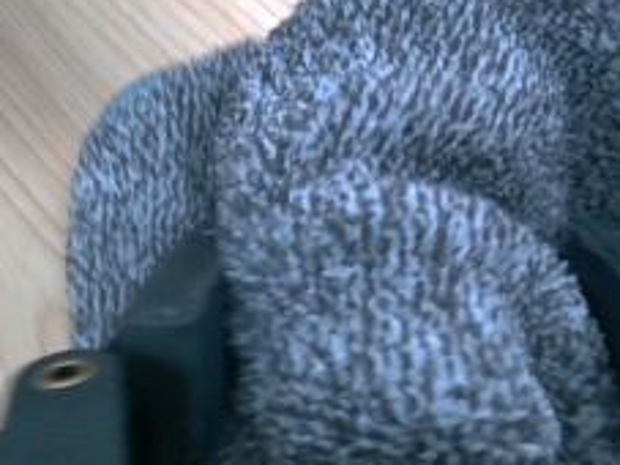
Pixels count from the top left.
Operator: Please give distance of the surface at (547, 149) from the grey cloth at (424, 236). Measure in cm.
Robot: about 2.9 cm
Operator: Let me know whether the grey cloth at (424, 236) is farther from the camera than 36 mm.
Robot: yes
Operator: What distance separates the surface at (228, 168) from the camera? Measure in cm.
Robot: about 9.0 cm
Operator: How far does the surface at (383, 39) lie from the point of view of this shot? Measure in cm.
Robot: about 8.9 cm
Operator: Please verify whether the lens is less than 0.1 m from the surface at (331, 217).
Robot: yes
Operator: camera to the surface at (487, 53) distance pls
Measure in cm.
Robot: about 8.8 cm
